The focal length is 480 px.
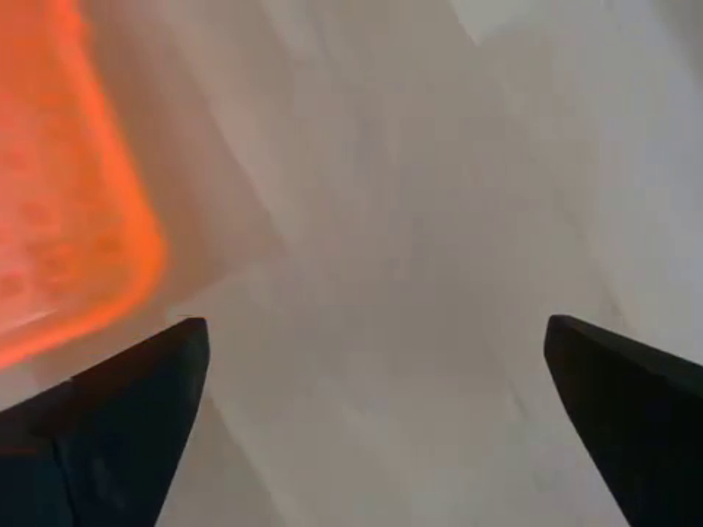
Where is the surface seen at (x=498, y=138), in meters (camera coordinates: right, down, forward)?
(0.054, -0.046, 0.175)

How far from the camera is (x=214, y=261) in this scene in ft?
0.546

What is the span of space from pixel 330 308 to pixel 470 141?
79 millimetres

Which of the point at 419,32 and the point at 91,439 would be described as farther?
the point at 419,32

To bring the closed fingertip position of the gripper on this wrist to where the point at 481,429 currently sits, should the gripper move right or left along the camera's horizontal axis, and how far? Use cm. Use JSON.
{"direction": "right", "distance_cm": 4.0}

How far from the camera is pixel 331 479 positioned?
0.559 ft

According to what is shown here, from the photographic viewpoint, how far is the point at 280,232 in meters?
0.169

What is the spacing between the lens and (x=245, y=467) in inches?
6.60

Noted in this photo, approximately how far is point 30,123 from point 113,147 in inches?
1.16

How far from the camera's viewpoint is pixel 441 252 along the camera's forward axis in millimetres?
174

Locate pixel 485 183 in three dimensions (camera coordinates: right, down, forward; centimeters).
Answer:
(4.9, -2.9, 17.5)

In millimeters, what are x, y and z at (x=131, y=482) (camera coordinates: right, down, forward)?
(-35, 35, 74)

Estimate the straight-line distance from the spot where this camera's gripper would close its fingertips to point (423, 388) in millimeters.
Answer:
71

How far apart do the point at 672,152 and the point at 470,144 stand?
0.078 meters

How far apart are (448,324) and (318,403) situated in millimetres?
55

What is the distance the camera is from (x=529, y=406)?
176mm

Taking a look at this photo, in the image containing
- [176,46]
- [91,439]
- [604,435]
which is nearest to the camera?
[91,439]

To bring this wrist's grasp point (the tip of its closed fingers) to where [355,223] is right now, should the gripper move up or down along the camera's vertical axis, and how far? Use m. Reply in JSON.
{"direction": "up", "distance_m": 0.033}

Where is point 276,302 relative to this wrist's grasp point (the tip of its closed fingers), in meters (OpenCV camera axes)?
(-0.034, -0.005, 0.059)

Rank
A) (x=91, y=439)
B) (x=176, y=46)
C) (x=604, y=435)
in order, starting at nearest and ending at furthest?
(x=91, y=439) < (x=604, y=435) < (x=176, y=46)

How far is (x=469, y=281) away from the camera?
0.174 meters

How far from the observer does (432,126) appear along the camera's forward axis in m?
0.173

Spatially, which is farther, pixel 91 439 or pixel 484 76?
pixel 484 76

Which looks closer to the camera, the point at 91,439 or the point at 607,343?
the point at 91,439

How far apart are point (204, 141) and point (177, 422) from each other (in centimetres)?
10.8

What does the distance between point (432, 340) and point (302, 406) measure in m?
0.052

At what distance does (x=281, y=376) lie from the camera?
16.9 centimetres
